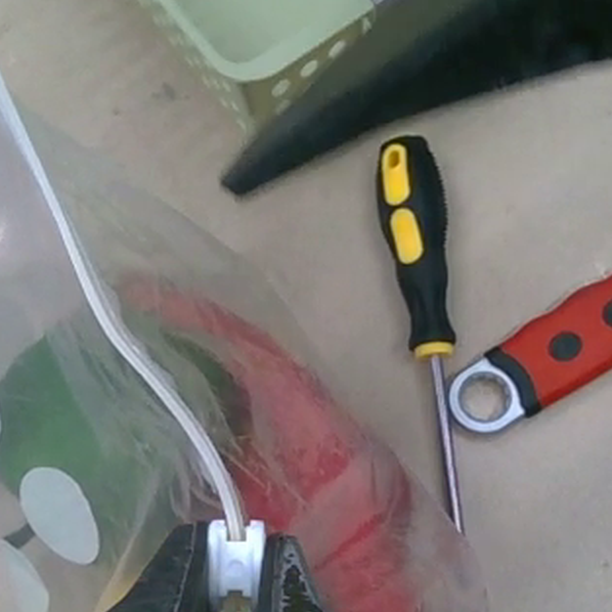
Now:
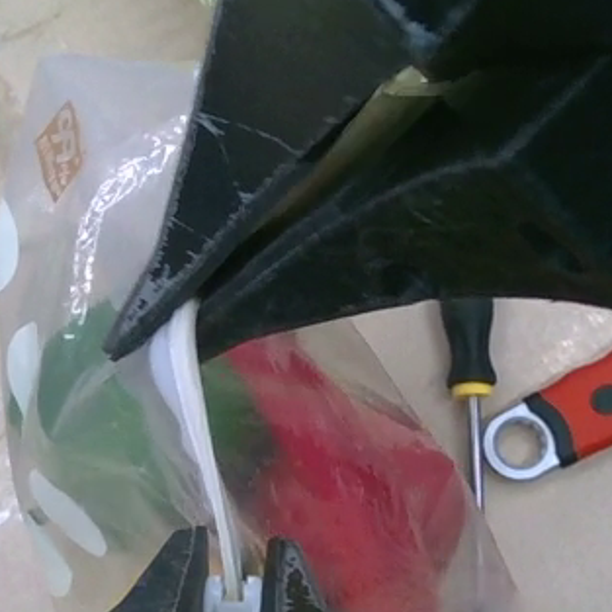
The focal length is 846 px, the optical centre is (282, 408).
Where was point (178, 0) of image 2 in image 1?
[119, 4]
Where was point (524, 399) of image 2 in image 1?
[485, 354]
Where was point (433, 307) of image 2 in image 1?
[388, 278]
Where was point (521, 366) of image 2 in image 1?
[479, 323]
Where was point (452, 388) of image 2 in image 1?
[414, 349]
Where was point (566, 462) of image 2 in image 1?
[530, 411]
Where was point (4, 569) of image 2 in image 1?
out of view
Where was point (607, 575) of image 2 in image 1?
[580, 517]
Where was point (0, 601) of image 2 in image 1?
out of view
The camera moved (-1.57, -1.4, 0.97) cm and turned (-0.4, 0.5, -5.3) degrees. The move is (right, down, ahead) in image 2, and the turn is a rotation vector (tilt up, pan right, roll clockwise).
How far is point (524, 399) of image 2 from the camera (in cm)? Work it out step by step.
Same point in image 1: (485, 354)
Lens distortion: small
With the camera's turn undone = (485, 354) rotated by (0.4, -0.5, 5.3) degrees = (482, 367)
Shift in x = 482 - 524 = -42 px
Pixels from centre = 482 - 282 = 200 px
Depth = (focal length × move right - pixels from centre × move ahead) / shift = (846 × (-1.57) - 200 × 0.97) / (-42) = (-1328.22 - 194) / (-42) = -1522.22 / (-42) = 36.2 cm
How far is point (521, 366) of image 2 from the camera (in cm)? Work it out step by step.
Same point in image 1: (479, 323)
Lens distortion: small
With the camera's turn undone = (479, 323) rotated by (0.4, -0.5, 5.3) degrees = (479, 335)
Shift in x = 479 - 521 = -42 px
Pixels from centre = 479 - 282 = 197 px
Depth = (focal length × move right - pixels from centre × move ahead) / shift = (846 × (-1.57) - 197 × 0.97) / (-42) = (-1328.22 - 191.09) / (-42) = -1519.31 / (-42) = 36.2 cm
